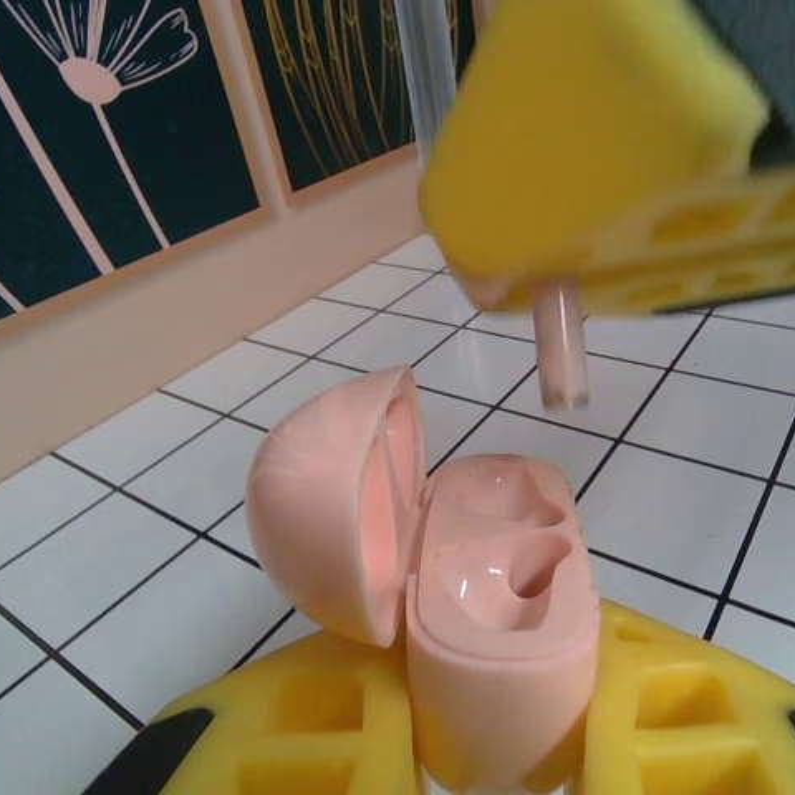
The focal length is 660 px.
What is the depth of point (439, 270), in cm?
73.8
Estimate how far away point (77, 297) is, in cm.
51.5
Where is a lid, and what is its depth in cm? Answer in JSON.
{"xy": [337, 479], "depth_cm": 6.3}
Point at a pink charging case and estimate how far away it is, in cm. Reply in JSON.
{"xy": [472, 554], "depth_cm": 7.5}
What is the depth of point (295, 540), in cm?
6.3
